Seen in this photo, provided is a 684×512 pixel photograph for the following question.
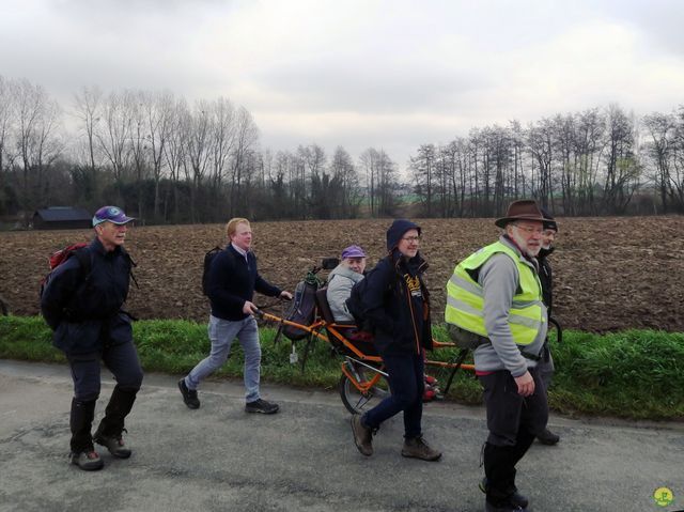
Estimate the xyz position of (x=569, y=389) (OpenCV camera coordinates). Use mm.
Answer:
(2198, 1293, 5301)

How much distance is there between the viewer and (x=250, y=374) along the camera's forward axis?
527cm

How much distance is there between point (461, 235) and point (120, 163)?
207 feet

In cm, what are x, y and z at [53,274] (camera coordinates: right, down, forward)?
(-206, 13, 393)

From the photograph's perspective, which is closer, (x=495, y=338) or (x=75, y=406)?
(x=495, y=338)

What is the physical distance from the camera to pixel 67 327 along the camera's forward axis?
161 inches

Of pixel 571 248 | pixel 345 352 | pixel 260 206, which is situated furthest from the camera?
pixel 260 206

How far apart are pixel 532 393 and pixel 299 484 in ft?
5.61

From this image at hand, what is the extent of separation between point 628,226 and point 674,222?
315 centimetres

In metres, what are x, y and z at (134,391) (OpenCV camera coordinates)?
(-1.66, 1.08, 4.38)

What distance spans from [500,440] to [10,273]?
1526cm

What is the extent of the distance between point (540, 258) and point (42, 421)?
15.3 ft

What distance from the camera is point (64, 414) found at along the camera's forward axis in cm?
525

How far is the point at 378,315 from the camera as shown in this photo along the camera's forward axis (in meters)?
3.93

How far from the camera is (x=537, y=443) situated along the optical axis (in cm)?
430

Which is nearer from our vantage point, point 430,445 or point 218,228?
point 430,445

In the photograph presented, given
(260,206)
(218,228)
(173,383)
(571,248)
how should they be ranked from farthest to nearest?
(260,206)
(218,228)
(571,248)
(173,383)

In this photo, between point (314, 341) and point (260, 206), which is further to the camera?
point (260, 206)

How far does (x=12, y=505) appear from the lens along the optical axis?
3.58 metres

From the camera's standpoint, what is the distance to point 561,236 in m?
19.9

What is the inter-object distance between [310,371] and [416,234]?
2697 mm

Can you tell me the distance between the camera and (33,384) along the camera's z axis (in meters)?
6.21

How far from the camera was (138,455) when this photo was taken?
431 cm
